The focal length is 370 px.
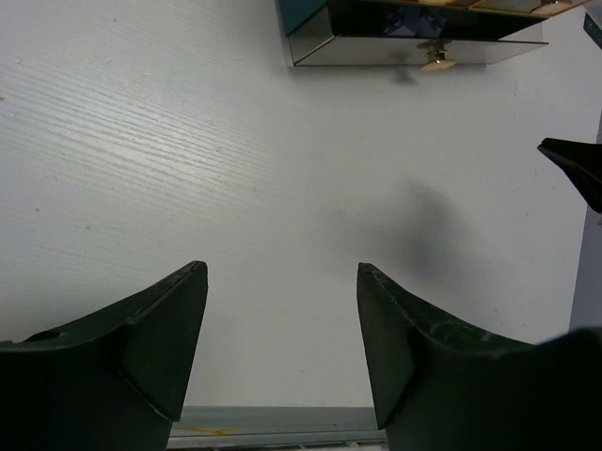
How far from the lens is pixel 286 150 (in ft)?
1.183

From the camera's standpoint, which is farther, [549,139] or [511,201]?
[511,201]

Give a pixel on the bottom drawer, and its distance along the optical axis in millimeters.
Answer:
[414,42], 350 millimeters

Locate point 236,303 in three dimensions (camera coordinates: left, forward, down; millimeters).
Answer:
(53, 340, 68)

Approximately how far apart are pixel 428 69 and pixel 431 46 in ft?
0.238

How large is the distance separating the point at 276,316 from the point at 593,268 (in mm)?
666

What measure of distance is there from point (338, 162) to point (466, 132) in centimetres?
21.9

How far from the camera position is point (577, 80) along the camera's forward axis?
64.0 centimetres

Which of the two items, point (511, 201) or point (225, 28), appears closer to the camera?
point (225, 28)

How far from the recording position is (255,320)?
350 mm

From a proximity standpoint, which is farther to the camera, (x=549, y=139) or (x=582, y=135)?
(x=582, y=135)

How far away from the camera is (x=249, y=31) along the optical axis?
33.7 cm

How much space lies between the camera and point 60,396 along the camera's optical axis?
0.058 meters

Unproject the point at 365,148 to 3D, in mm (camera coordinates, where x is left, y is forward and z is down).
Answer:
(-79, 409, -89)

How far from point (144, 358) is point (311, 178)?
30.4 centimetres

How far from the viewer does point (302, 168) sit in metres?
0.370

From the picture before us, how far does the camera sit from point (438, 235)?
0.473 meters

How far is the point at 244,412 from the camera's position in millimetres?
349
